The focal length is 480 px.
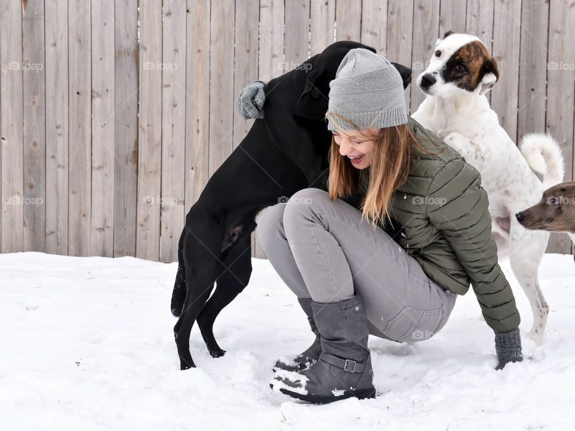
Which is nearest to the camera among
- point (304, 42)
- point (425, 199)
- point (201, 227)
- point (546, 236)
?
point (425, 199)

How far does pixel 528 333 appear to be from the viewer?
8.14 ft

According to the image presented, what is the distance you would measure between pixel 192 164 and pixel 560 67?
3153 mm

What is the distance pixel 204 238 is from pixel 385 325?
33.2 inches

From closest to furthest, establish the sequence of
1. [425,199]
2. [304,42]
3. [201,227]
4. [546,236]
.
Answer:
[425,199] → [201,227] → [546,236] → [304,42]

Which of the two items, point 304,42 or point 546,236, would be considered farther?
point 304,42

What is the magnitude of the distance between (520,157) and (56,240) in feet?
12.3

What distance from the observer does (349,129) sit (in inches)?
63.8

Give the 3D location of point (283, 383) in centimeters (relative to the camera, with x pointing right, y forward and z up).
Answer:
(-1, 173, -60)

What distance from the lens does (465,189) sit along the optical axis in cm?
168

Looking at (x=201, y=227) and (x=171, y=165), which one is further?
(x=171, y=165)

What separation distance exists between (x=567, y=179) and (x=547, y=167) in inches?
65.6

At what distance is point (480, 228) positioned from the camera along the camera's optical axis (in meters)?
1.72

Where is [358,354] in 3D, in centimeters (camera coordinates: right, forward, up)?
(25, 169, -49)

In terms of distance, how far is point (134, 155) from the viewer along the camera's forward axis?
4153 mm

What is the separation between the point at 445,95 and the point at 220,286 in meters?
1.42

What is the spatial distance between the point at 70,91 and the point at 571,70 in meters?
4.20

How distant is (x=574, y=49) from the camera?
13.0 ft

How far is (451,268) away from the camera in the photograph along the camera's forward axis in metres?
1.80

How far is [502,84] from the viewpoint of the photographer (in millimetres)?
4000

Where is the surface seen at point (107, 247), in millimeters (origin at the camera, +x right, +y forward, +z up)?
(-1588, 4231, -284)

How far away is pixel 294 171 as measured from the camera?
2.17m

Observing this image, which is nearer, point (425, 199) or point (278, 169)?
point (425, 199)
